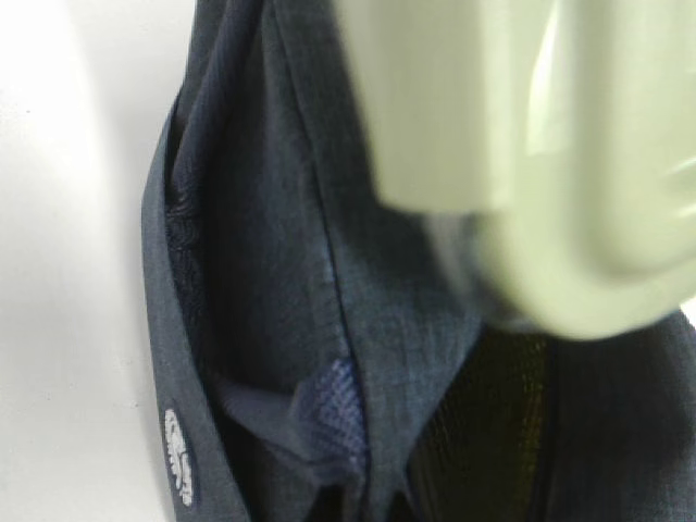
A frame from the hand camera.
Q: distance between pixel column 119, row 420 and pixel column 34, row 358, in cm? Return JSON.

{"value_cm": 6}

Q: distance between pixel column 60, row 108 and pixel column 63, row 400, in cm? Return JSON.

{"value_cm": 18}

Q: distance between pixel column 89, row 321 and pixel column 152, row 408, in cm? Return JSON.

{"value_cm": 6}

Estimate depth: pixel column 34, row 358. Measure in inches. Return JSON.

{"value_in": 12}

